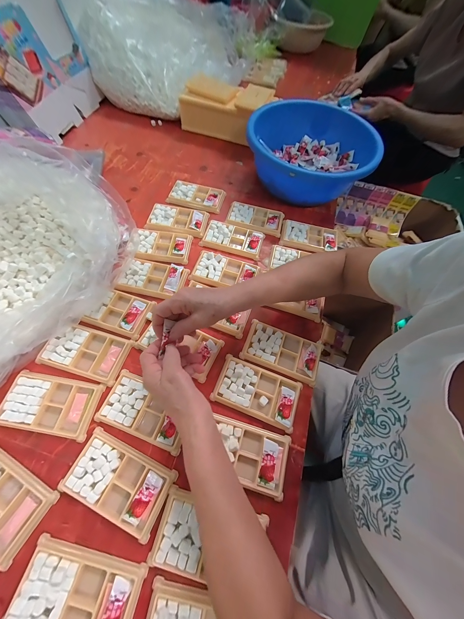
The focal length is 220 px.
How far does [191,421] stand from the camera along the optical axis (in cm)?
24.3

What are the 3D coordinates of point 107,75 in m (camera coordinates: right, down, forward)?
(-0.378, -0.709, 0.665)

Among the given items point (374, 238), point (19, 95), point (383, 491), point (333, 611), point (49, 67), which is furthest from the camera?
point (374, 238)

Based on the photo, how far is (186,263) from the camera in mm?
475

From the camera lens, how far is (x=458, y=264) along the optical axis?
0.21 meters

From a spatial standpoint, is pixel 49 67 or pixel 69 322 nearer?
pixel 69 322

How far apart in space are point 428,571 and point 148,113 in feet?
3.47

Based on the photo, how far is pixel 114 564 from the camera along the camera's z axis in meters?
0.27

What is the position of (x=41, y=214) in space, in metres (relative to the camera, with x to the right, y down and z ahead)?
(-0.362, -0.181, 0.418)

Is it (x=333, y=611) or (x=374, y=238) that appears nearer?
(x=333, y=611)

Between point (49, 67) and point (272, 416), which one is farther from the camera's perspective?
point (49, 67)

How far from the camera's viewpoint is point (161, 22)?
75.5 centimetres

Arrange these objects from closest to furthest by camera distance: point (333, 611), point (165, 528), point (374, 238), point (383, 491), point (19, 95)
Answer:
point (383, 491) < point (165, 528) < point (333, 611) < point (19, 95) < point (374, 238)

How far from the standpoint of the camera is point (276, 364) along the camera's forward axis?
38.4cm

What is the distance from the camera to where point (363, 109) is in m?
0.79

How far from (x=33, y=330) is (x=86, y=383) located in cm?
12.1

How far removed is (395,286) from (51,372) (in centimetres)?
52.9

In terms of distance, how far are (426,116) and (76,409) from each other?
50.92 inches

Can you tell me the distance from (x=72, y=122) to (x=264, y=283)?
815mm

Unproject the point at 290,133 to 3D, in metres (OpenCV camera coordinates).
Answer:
(0.169, -0.506, 0.631)

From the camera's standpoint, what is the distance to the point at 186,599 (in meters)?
0.25

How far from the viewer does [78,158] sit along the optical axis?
1.415 ft

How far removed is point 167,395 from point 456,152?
1322 mm
